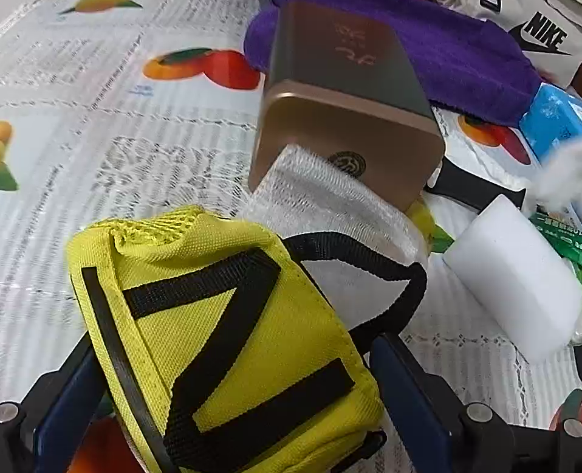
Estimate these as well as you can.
Please report the distance between the lens and the point at [0, 94].
A) 12.2 centimetres
B) 18.7 centimetres
=> B) 18.7 centimetres
From the camera, how far is the grey-white cloth located at [321, 203]?
A) 14.9 centimetres
B) 26.4 centimetres
=> A) 14.9 centimetres
Based on this photo, what's the distance between the point at [339, 445] and the yellow pouch located at [224, 361]?
A) 4.2 centimetres
B) 8.1 centimetres
=> A) 4.2 centimetres
how far away is the yellow pouch located at [224, 361] from the camera in this shot
A) 9.7 centimetres
B) 19.0 centimetres
=> A) 9.7 centimetres
Is it the white foam block located at [516, 276] or the point at [99, 233] that's closer to the camera?
A) the point at [99, 233]
B) the white foam block located at [516, 276]
=> A) the point at [99, 233]
Please report the distance between the lens and the point at [59, 38].
A) 24.0 centimetres
B) 91.9 centimetres
C) 47.0 centimetres
=> A) 24.0 centimetres
How far off is the point at [186, 425] from whoever took this picture?
A) 13.8 centimetres
B) 8.4 centimetres
C) 5.1 centimetres
=> B) 8.4 centimetres
How far is the white foam block located at [516, 276] located from the point at [0, 94]?
A) 33.3 centimetres
B) 56.8 centimetres
C) 11.5 centimetres
D) 19.5 centimetres
=> A) 33.3 centimetres
